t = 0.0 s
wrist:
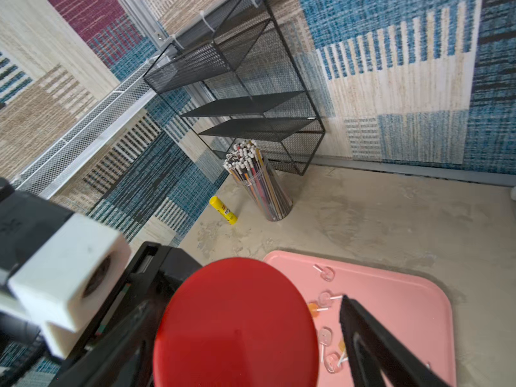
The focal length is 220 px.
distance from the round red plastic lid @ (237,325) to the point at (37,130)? About 65.4 centimeters, straight-line.
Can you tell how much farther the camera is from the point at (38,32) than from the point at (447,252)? Looks like 9.9 centimeters.
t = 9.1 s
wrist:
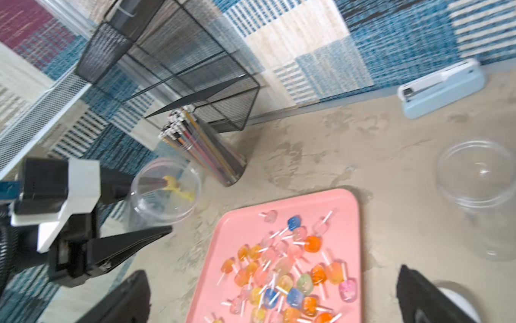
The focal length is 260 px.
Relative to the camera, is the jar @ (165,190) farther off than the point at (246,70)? No.
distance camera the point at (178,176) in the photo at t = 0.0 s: Close to 72.1 centimeters.
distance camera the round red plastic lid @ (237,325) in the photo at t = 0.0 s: Approximately 8.4 centimeters.
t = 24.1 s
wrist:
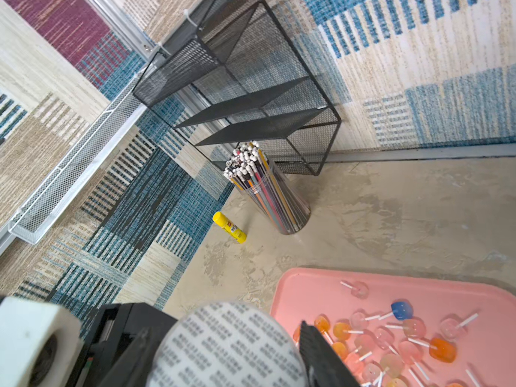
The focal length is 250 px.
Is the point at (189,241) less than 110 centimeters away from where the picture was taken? Yes.
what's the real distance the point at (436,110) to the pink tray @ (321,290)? About 32.4 centimeters, straight-line.
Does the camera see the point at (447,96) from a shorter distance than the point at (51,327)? No.
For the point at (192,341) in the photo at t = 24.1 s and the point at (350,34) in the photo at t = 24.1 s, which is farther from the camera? That's the point at (350,34) in the photo at t = 24.1 s.
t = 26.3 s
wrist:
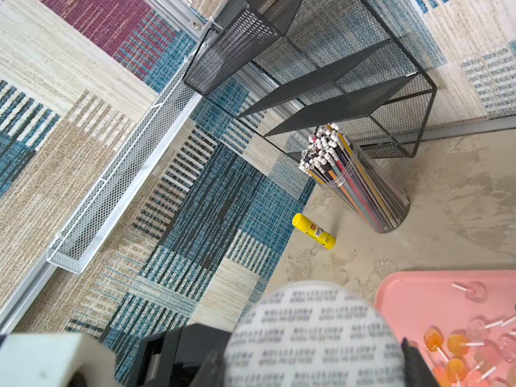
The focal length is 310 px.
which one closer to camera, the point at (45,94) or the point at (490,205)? Closer: the point at (490,205)
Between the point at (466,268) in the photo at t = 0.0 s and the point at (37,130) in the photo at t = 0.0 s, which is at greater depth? The farther one is the point at (37,130) in the photo at t = 0.0 s.
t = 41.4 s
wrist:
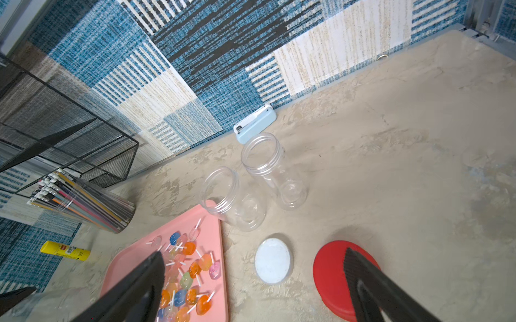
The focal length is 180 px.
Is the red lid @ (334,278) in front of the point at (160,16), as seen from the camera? Yes.
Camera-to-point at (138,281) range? Somewhere near 7.6 centimeters.
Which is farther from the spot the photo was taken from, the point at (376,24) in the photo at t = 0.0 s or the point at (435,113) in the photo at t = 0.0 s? Looks like the point at (435,113) in the photo at t = 0.0 s.
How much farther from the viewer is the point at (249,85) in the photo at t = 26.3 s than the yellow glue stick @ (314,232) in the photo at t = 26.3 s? About 16.2 centimeters.
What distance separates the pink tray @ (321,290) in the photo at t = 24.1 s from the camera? Around 42.6 centimeters.
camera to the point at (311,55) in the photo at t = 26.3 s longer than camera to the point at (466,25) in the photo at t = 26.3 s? Yes.
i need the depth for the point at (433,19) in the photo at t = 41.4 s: Depth: 36.0 centimeters.
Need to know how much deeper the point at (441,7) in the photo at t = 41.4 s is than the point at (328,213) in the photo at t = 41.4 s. Roughly 7.8 centimeters farther from the camera.
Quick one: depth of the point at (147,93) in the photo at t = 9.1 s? The point at (147,93) in the photo at t = 9.1 s sits about 84.6 centimeters away.
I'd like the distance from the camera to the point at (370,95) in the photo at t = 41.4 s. Roughly 34.7 centimeters from the viewpoint.
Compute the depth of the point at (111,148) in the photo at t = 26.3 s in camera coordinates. It's 66.8 centimeters away.
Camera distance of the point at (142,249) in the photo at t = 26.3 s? That's 69.5 centimeters.
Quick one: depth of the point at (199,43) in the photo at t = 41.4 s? I'd say 38.7 centimeters.
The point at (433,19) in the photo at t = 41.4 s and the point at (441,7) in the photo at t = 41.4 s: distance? Roughly 1.8 centimeters in a straight line.
